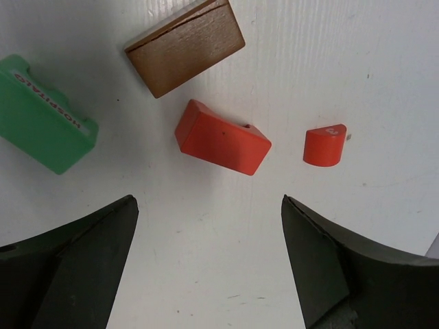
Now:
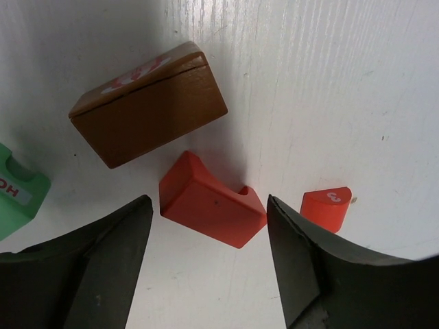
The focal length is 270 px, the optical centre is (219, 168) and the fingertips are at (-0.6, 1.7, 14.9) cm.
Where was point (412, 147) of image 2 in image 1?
[393, 84]
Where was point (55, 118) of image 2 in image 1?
[103, 66]
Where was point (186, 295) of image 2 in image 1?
[210, 237]
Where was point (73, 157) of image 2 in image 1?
[116, 102]
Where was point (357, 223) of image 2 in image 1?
[354, 160]
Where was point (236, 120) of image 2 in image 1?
[246, 64]
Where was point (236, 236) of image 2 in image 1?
[246, 163]
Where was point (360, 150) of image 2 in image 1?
[350, 88]
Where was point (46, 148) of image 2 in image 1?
[95, 94]
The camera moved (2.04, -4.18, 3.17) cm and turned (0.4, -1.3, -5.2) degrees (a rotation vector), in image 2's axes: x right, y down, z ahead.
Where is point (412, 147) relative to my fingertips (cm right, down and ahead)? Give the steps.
Same point in image 1: (393, 84)
Lens distortion: small
Without the rotation = (393, 84) rotated by (-0.4, 1.3, 5.2) degrees = (408, 101)
Shift in y = 101 - 147 = -46 px
Pixels from centre = 101 - 168 = -67 px
Depth = (focal length × move down - pixels from centre × move ahead) / shift = (270 × (-4.18) - (-67) × 3.17) / (-46) = (-1128.6 - (-212.39)) / (-46) = -916.21 / (-46) = 19.9 cm
Right of the camera ≈ 14.4 cm
Down from the camera ≈ -1.6 cm
From the fingertips = (right, down, depth) - fingertips = (14.4, -1.6, 19.9) - (-0.6, 1.7, 14.9) = (15.0, -3.3, 5.0) cm
Is that point where the fingertips would close? no
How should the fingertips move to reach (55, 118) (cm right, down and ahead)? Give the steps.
Same point in image 1: (103, 66)
Lens distortion: small
Without the rotation = (103, 66) rotated by (-0.4, 1.3, 5.2) degrees = (120, 59)
Shift in x = 120 - 55 = 65 px
Pixels from centre = 120 - 219 = -99 px
Depth = (focal length × move right - pixels from centre × move ahead) / shift = (270 × 2.04 - (-99) × 3.17) / 65 = (550.8 - (-313.83)) / 65 = 864.63 / 65 = 13.3 cm
Right of the camera = (x - centre x) × depth / focal length = (55 - 219) × 13.3 / 270 = -8.1 cm
Down from the camera = (y - centre y) × depth / focal length = (118 - 168) × 13.3 / 270 = -2.5 cm
From the fingertips = (right, down, depth) - fingertips = (-8.1, -2.5, 13.3) - (-0.6, 1.7, 14.9) = (-7.5, -4.2, -1.6) cm
Is that point where the fingertips would close? no
